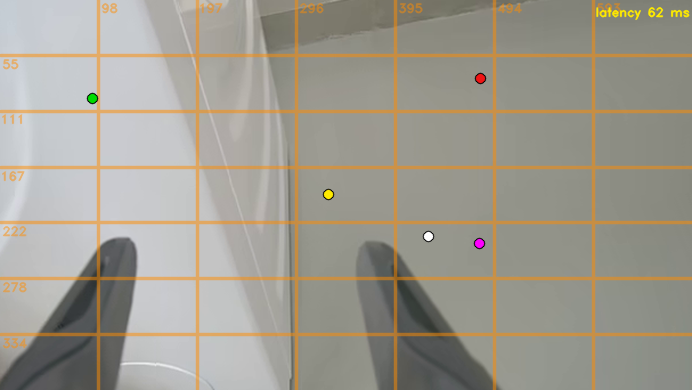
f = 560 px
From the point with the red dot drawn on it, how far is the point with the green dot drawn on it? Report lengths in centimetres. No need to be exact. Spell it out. Sixty-five centimetres.
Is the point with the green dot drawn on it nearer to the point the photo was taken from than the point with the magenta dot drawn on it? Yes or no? Yes.
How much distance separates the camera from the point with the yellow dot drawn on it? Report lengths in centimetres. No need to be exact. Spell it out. Sixty-eight centimetres.
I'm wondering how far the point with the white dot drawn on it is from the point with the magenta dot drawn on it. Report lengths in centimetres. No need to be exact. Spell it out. Five centimetres.
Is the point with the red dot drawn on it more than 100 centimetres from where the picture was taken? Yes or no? No.
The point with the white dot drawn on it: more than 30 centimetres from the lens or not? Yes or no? Yes.
